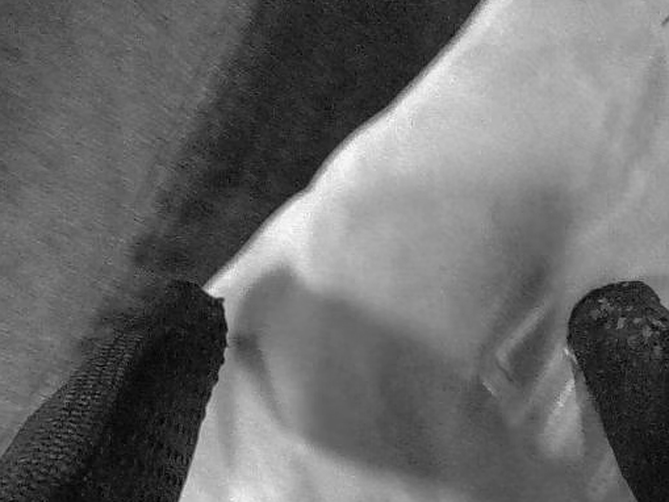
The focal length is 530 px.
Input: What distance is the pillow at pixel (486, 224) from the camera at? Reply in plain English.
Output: The camera sees the pillow at pixel (486, 224) at a depth of 10.0cm.
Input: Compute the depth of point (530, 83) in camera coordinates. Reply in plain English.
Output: In camera coordinates, point (530, 83) has a depth of 9.9cm.
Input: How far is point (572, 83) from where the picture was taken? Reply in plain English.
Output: The distance between the lens and point (572, 83) is 9.8cm.
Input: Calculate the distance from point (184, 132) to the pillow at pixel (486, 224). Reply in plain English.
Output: The 3D distance between point (184, 132) and the pillow at pixel (486, 224) comes to 10.2cm.
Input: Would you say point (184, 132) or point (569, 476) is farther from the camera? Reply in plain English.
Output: Of point (184, 132) and point (569, 476), the one farther from the camera is point (184, 132).
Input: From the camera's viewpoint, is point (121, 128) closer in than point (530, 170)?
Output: No.
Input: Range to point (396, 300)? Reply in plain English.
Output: The z-distance from the camera to point (396, 300) is 10.3cm.
